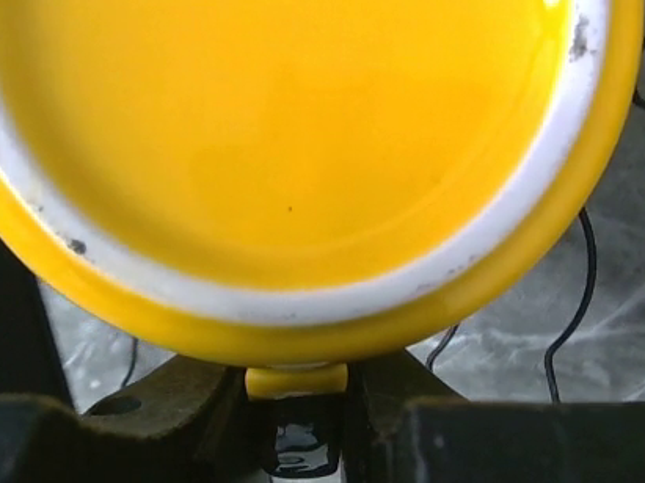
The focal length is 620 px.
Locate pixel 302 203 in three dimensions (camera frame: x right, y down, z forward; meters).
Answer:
(-0.002, -0.004, 0.069)

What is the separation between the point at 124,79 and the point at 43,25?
0.011 m

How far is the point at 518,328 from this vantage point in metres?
0.193

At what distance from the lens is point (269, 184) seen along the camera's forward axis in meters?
0.069

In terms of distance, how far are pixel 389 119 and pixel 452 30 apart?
0.012m

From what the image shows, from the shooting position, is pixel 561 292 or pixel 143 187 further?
pixel 561 292

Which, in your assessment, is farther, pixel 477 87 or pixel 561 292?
pixel 561 292

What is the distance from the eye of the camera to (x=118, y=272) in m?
0.064

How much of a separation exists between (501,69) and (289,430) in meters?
0.056

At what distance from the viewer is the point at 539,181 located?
6.6cm

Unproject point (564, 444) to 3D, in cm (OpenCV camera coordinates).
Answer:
(1.3, 1.1, 3.2)

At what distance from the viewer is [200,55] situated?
6.9 cm

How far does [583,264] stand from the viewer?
0.588ft

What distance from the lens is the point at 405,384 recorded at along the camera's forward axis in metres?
0.084

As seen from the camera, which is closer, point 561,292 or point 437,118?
point 437,118

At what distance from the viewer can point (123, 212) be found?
67 mm

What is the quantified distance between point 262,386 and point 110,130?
4.0 cm

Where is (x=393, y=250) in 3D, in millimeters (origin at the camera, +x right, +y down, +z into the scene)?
(8, 1, 67)

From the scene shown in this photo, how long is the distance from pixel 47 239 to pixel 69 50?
2.2cm

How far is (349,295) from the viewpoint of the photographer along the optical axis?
65mm
